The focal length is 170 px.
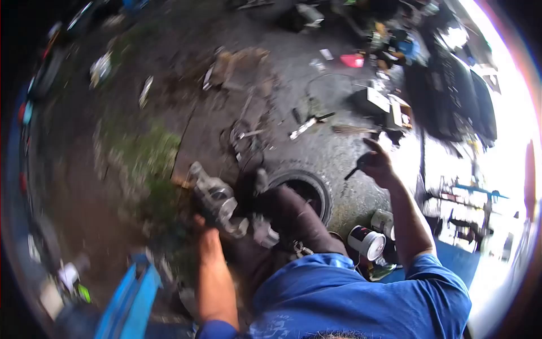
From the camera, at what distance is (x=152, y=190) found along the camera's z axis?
120.5 centimetres

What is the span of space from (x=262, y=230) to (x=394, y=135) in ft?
6.905

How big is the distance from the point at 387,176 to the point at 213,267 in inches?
18.59

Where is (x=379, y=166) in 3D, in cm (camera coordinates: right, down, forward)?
(26.8, -2.7, 37.1)

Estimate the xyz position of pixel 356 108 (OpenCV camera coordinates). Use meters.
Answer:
(0.906, -0.726, 1.582)

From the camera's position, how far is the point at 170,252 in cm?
129.4

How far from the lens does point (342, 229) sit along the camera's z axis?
1824 mm

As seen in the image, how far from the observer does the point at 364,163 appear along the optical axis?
0.398 metres

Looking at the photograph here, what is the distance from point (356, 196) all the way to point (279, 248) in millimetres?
1518

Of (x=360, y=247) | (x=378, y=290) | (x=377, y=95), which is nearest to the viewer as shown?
(x=378, y=290)

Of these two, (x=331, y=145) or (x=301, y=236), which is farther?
(x=331, y=145)

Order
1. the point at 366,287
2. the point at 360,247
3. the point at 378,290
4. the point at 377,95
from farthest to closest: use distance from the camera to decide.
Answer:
the point at 360,247 > the point at 377,95 > the point at 366,287 > the point at 378,290

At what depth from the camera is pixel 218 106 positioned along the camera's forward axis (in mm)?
1261

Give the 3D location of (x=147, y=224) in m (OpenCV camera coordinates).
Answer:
(-1.084, 0.410, 1.191)

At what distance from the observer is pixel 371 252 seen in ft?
4.991

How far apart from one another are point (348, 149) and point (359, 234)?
3.180ft

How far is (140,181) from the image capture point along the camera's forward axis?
113.2cm

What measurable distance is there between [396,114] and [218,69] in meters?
2.015

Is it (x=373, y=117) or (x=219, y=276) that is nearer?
(x=219, y=276)

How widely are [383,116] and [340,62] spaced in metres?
0.797

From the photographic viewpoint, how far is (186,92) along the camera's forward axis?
116.4 cm

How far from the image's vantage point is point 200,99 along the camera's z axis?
1.216 m
